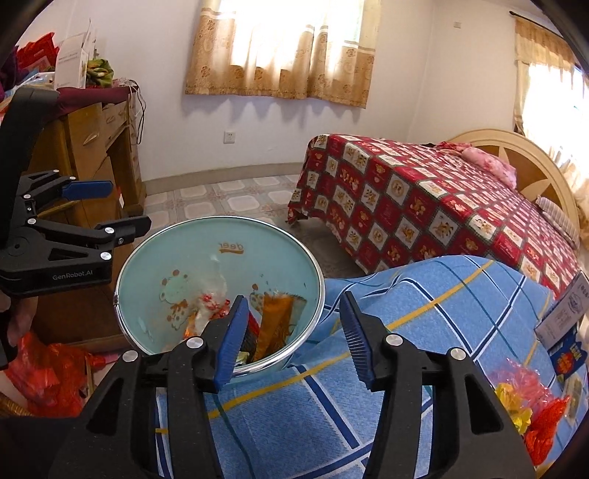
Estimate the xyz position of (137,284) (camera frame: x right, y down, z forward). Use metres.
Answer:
(-0.184, 0.051, 0.222)

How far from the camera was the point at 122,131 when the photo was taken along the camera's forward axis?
72.7cm

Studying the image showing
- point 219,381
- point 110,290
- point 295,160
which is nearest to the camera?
point 219,381

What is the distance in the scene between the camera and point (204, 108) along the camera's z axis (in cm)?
127.7

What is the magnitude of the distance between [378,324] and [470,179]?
1263 mm

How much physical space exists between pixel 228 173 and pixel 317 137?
937 millimetres

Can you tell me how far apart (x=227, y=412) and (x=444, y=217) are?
66.0cm

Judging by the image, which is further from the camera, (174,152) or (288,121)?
(288,121)

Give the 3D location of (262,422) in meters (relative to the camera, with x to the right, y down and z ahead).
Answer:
(-0.021, 0.129, 0.124)

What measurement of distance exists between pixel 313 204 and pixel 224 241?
82.5cm

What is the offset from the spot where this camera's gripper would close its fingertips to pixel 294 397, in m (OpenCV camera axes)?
(0.001, 0.076, 0.006)

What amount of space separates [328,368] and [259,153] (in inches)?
70.48

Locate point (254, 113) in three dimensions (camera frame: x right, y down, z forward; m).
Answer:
(-0.275, -0.950, 1.477)

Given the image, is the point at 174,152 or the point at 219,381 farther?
the point at 174,152

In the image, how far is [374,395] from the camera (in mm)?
127

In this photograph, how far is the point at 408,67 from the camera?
171.1 centimetres

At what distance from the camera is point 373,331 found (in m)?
0.082

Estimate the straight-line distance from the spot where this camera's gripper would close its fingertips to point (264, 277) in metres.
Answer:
0.222

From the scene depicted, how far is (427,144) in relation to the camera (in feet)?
6.694

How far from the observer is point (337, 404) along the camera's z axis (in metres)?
0.124

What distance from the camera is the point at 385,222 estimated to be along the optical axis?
0.747m

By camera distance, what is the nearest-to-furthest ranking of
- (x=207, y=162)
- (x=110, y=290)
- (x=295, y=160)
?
(x=110, y=290) < (x=207, y=162) < (x=295, y=160)

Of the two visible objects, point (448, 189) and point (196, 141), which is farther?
point (196, 141)

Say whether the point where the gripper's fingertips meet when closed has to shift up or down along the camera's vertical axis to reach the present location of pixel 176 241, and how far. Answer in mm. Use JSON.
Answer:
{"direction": "up", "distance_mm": 37}

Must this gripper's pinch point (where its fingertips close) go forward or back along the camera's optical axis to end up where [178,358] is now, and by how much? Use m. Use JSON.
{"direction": "back", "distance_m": 0.065}

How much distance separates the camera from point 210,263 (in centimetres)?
33.0

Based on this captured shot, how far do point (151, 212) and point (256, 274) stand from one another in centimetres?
129.2
